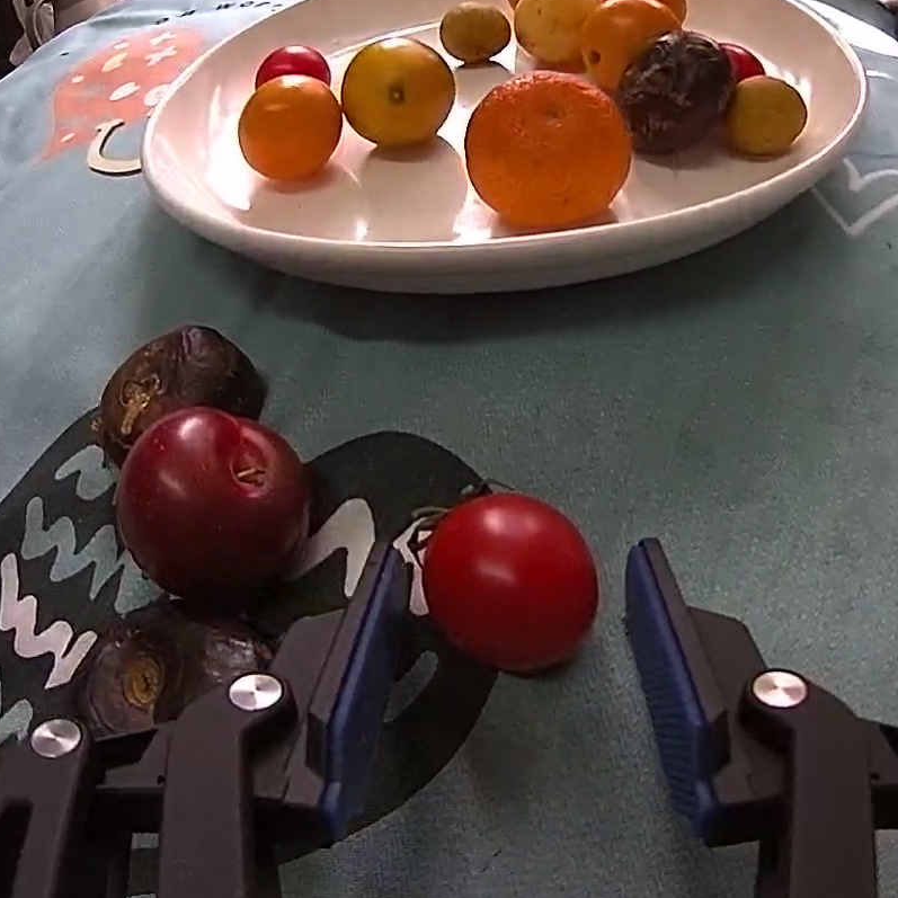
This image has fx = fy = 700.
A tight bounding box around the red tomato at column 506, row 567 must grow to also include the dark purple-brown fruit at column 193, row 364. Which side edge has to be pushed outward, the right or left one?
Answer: left
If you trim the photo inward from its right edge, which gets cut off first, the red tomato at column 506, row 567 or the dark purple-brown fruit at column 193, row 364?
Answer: the red tomato
